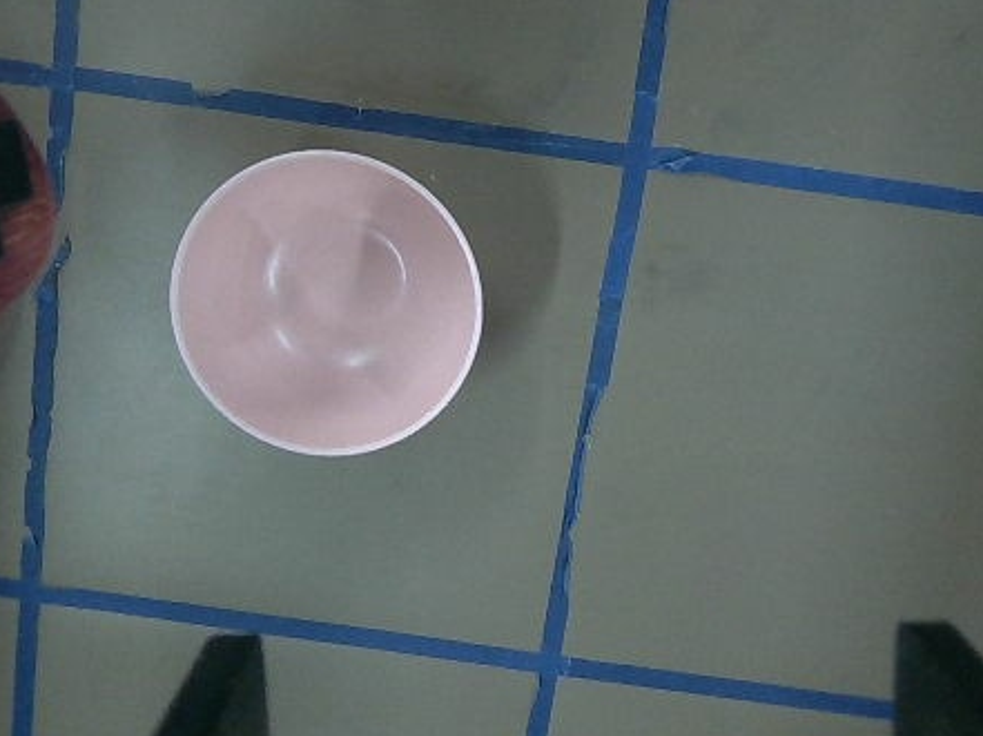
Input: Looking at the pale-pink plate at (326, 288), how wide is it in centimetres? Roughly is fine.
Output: About 12 centimetres
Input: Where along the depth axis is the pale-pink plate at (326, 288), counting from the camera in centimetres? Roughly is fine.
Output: About 45 centimetres
